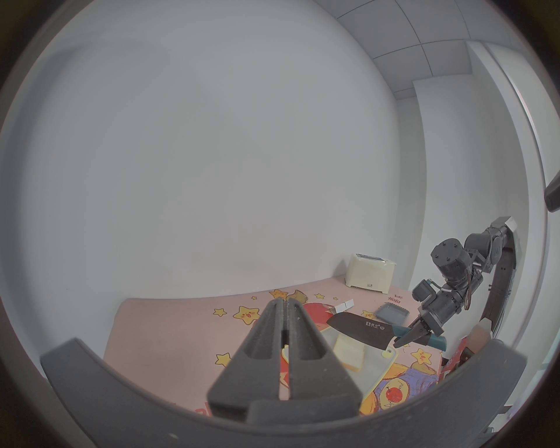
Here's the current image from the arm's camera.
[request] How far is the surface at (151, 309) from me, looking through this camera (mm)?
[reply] That's 286 millimetres.
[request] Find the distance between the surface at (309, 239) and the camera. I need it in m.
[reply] 0.650 metres.
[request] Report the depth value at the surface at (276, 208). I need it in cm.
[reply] The surface at (276, 208) sits about 53.7 centimetres away.
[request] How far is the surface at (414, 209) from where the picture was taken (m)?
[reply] Looks like 1.250 metres.
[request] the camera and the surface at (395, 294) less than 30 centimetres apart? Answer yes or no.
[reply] No
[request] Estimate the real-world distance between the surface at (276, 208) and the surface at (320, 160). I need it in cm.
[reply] approx 31.3 centimetres
